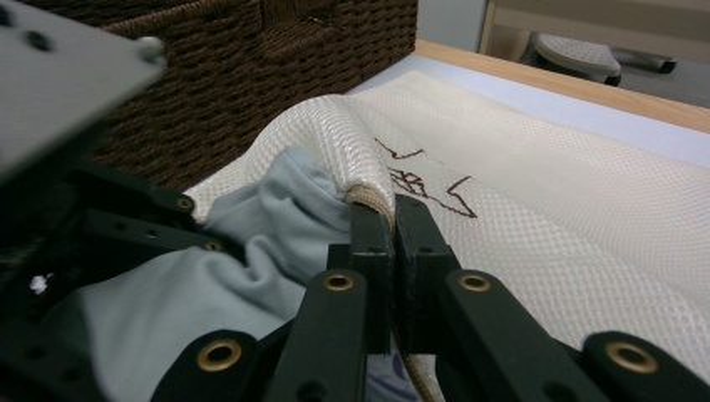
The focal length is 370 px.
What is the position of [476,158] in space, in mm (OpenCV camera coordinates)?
(97, -34, 290)

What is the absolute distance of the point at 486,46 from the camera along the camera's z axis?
4.579 ft

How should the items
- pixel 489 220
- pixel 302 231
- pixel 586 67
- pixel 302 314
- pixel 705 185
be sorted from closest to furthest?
pixel 302 314
pixel 302 231
pixel 489 220
pixel 705 185
pixel 586 67

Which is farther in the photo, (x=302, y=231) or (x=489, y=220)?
(x=489, y=220)

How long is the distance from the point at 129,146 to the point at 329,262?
8.22 inches

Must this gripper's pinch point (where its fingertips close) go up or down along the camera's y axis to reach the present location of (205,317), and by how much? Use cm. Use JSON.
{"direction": "down", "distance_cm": 2.2}

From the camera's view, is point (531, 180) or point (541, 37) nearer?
point (531, 180)

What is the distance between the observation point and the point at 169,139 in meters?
0.253

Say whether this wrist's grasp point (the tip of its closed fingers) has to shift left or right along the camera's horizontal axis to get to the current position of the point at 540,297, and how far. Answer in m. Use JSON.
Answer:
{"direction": "right", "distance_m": 0.082}

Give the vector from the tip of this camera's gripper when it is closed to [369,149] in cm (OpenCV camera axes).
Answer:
(-0.4, -2.4, 1.2)

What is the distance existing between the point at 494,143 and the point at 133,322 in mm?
284

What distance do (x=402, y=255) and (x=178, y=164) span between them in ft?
0.761

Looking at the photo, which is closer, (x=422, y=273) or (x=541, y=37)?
(x=422, y=273)

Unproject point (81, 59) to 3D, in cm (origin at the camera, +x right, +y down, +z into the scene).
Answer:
(-6.0, -3.1, 7.9)

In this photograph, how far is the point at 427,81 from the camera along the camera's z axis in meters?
0.380

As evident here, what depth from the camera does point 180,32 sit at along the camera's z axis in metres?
0.229

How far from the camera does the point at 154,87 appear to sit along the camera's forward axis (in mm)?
232

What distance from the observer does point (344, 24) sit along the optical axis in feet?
1.101

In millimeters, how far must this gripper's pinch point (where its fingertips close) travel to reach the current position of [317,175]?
26

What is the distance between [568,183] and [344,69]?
0.734 ft

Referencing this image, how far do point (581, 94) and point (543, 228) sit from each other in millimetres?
269

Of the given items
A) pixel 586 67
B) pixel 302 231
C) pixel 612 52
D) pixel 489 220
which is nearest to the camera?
pixel 302 231

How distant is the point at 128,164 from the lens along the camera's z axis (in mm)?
239

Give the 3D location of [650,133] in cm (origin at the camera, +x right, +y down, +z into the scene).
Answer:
(25.2, -5.8, 30.8)

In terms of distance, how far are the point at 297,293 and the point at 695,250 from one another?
0.801 ft

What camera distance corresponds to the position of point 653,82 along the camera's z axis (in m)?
1.558

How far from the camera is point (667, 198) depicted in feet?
0.806
